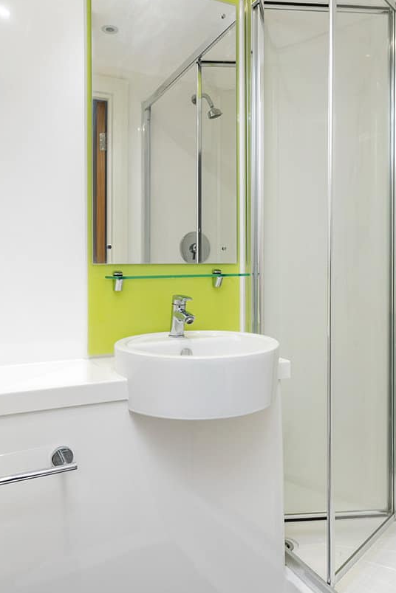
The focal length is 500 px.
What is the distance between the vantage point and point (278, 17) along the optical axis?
1.73 m

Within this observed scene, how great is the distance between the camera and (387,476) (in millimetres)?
1920

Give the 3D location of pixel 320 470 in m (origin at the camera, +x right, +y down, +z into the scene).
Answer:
(0.39, 0.55, 1.62)

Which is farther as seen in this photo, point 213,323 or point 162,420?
point 213,323

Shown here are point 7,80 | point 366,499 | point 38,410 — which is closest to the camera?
point 38,410

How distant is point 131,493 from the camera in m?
1.26

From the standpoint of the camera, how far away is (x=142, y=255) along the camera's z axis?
1.63m

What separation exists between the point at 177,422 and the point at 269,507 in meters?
0.41

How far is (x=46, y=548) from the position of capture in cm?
117

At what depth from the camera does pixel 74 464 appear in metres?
1.18

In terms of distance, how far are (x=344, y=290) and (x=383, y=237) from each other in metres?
0.36

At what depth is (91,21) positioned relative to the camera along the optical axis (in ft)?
4.95

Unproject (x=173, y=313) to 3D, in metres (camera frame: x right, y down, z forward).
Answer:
(-0.07, 0.05, 1.58)

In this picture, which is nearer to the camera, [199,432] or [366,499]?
[199,432]

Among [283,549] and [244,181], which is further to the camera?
[244,181]

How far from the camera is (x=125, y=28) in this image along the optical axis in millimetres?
1553

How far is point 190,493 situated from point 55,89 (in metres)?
1.22

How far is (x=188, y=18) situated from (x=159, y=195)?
63cm

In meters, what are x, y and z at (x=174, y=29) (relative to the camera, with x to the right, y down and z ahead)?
(-0.08, -0.91, 1.64)

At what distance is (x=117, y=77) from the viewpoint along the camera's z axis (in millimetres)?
1547

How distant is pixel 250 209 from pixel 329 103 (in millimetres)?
482

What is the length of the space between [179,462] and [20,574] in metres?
0.43

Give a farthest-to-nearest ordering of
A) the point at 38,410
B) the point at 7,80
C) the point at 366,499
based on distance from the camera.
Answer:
1. the point at 366,499
2. the point at 7,80
3. the point at 38,410
